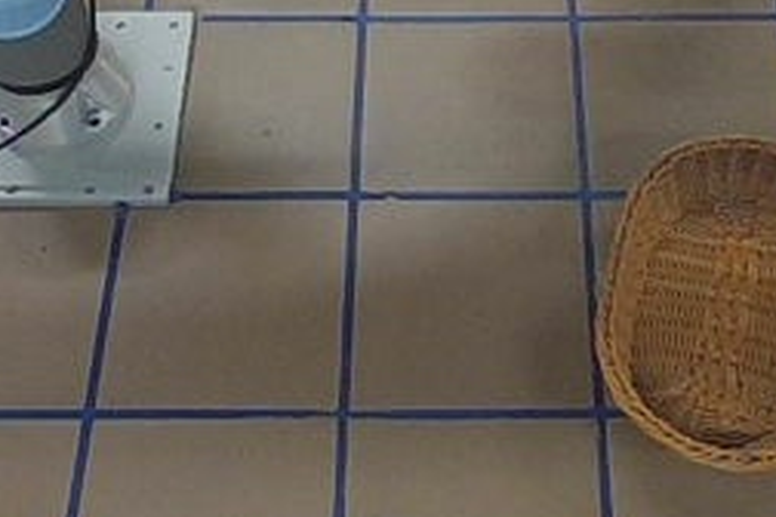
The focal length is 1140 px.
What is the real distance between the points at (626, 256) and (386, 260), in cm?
24.2
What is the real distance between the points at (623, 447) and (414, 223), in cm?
31.1
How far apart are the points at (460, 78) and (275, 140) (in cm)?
21.4
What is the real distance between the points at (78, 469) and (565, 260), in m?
0.502
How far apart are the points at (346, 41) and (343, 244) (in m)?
0.265
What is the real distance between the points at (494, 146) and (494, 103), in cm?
5.6
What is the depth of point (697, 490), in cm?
102.6
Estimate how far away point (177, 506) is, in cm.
102.5
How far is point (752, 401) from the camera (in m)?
1.050
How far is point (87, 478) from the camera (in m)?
1.032
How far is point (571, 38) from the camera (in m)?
1.285
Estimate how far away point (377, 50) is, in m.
1.274
